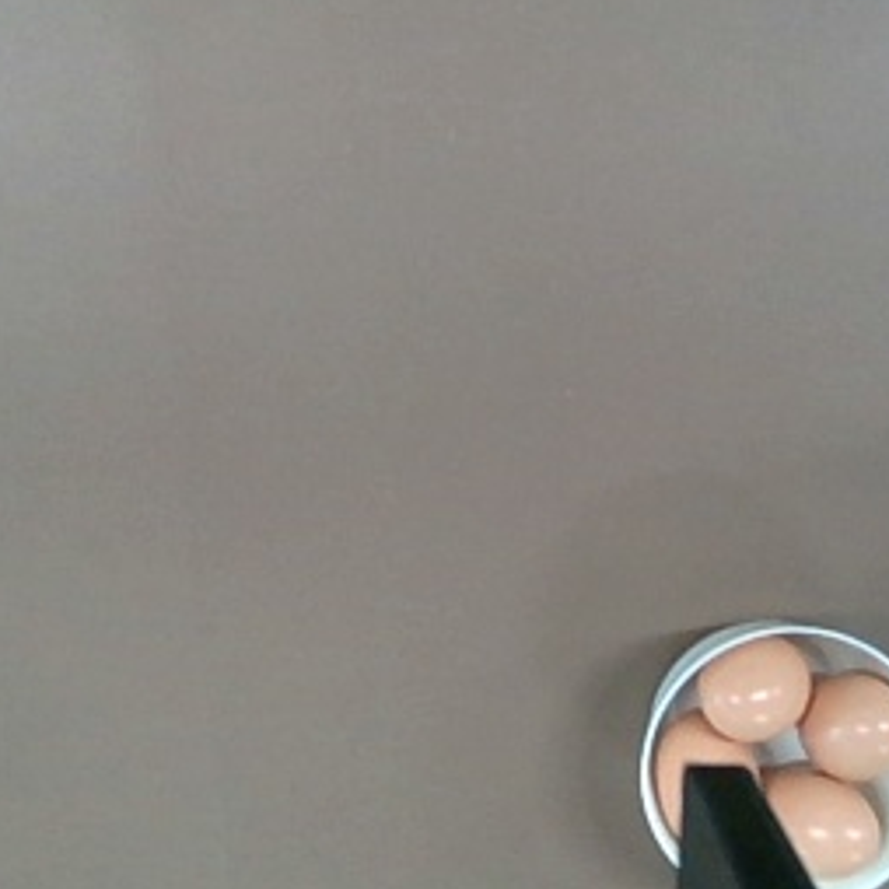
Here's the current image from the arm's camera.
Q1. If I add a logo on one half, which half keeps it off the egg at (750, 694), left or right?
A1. left

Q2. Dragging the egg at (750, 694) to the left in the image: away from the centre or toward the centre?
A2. toward the centre

